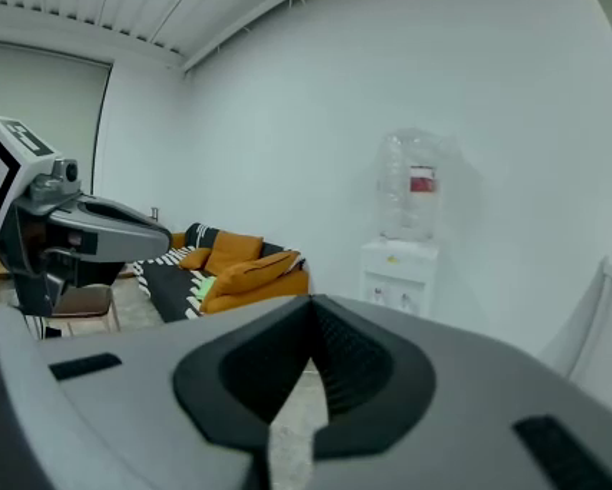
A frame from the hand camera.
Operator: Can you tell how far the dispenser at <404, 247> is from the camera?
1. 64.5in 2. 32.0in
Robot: 2
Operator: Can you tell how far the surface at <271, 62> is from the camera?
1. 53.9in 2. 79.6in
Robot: 1
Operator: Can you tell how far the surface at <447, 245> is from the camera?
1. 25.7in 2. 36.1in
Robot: 2
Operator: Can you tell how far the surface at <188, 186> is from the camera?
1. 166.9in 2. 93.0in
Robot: 2
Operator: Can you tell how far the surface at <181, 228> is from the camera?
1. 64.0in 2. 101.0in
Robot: 2
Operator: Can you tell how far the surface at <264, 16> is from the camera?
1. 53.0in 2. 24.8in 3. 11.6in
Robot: 1
